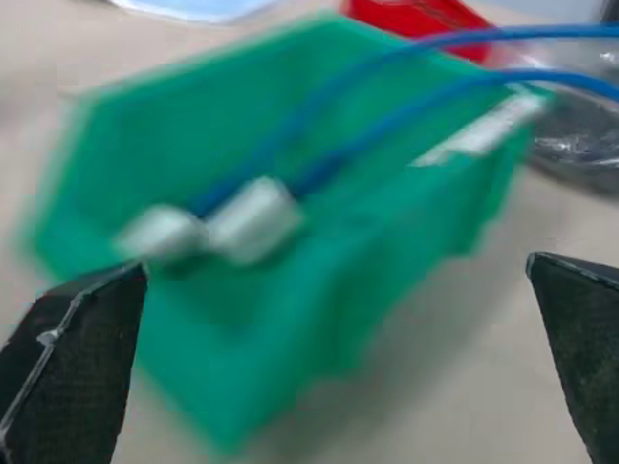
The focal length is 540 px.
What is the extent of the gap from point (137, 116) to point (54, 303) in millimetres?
134

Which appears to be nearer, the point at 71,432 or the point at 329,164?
the point at 71,432

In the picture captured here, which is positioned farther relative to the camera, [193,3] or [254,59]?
[193,3]

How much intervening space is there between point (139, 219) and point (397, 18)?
24.5cm

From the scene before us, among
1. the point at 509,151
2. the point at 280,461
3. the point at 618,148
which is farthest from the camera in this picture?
the point at 618,148

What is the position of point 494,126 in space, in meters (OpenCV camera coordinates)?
(0.066, -0.038, 0.192)

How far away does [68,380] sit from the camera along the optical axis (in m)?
0.07

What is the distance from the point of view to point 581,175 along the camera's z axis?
287 millimetres

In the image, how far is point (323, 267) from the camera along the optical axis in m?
0.14

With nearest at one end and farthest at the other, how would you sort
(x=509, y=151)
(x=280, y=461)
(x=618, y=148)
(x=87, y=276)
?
(x=87, y=276) → (x=280, y=461) → (x=509, y=151) → (x=618, y=148)

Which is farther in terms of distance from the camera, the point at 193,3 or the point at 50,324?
the point at 193,3

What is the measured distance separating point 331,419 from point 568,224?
0.17 meters

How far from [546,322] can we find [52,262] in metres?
0.15

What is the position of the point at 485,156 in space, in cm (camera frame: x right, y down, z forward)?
(6.3, -2.7, 19.4)

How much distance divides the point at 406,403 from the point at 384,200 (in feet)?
0.23

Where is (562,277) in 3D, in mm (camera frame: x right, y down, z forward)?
(43, 8, 91)

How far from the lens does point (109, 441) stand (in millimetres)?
80

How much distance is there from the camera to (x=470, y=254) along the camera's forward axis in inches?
9.39

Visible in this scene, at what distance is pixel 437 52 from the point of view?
0.23 metres

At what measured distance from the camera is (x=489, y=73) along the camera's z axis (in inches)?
8.34

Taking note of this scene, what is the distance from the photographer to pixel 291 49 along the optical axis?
0.24 meters

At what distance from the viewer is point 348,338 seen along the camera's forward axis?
172mm
